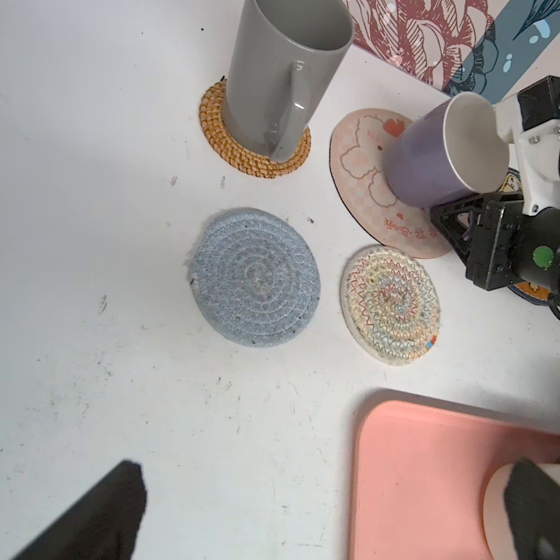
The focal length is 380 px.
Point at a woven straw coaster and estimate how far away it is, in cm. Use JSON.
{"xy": [390, 308], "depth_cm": 34.7}
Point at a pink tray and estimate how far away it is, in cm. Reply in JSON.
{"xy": [428, 454], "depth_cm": 31.0}
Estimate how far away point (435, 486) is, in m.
0.30
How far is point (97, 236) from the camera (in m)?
0.27
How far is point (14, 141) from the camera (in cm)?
27.3
